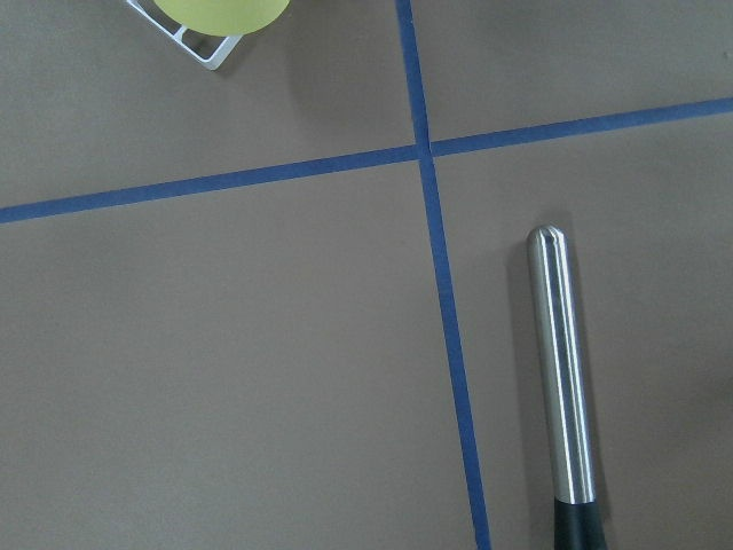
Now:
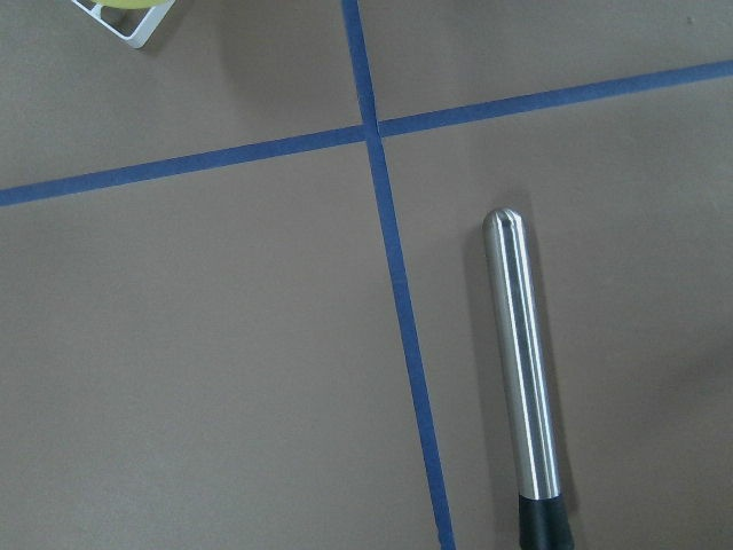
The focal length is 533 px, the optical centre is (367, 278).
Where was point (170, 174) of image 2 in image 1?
[237, 186]
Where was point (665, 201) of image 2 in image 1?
[700, 223]
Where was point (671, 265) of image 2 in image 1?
[705, 284]
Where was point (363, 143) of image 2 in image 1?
[416, 162]
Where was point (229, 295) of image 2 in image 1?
[287, 298]
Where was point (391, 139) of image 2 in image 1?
[441, 158]
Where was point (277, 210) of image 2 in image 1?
[334, 221]
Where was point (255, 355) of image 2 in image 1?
[309, 356]
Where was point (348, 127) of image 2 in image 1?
[403, 147]
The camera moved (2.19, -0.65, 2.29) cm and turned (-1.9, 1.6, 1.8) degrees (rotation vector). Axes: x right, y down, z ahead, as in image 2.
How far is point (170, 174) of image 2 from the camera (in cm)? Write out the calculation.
In image 1: (237, 186)
Lens distortion: small
Without the rotation = (237, 186) rotated by (1.9, -1.6, -1.8) degrees = (217, 171)
Disparity in x = 217 - 170 = 47 px
Pixels from centre = 217 - 367 = -150 px
Depth = (focal length * move right - pixels from centre * move ahead) / disparity = (533 * 2.19 - (-150) * 2.29) / 47 = (1167.27 - (-343.5)) / 47 = 1510.77 / 47 = 32.1 cm
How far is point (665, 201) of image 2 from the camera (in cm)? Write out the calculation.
In image 1: (700, 223)
Lens distortion: small
Without the rotation = (700, 223) rotated by (1.9, -1.6, -1.8) degrees = (679, 196)
Disparity in x = 679 - 665 = 14 px
Pixels from centre = 679 - 367 = 312 px
Depth = (focal length * move right - pixels from centre * move ahead) / disparity = (533 * 2.19 - 312 * 2.29) / 14 = (1167.27 - 714.48) / 14 = 452.79 / 14 = 32.3 cm
